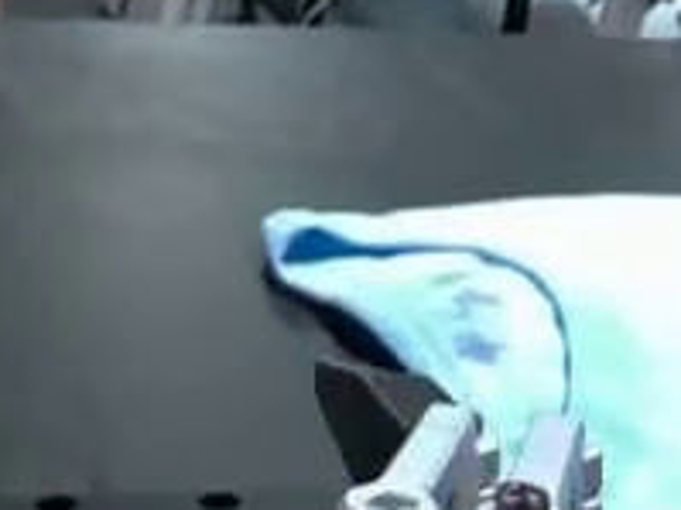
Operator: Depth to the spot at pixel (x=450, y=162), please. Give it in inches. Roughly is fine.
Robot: 22 in
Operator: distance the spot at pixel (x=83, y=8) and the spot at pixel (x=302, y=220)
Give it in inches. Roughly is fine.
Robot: 117 in
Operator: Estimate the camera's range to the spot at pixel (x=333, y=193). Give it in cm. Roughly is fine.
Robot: 51 cm
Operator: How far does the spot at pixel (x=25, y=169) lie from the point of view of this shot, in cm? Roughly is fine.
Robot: 48 cm
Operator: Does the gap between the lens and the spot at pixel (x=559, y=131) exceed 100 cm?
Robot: no
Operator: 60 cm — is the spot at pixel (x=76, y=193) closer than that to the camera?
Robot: yes
